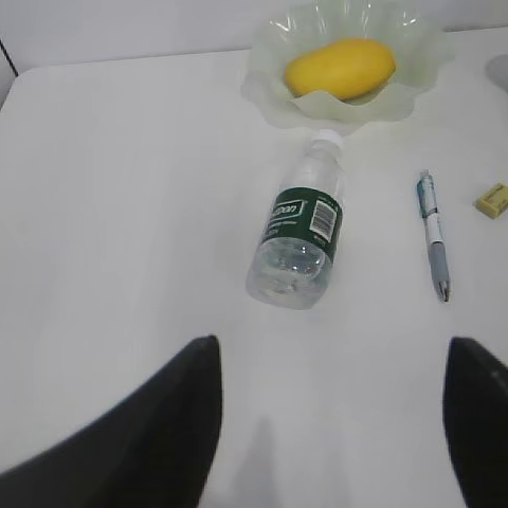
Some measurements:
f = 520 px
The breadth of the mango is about 6 cm.
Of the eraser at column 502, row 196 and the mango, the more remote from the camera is the mango.
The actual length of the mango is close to 11 cm.
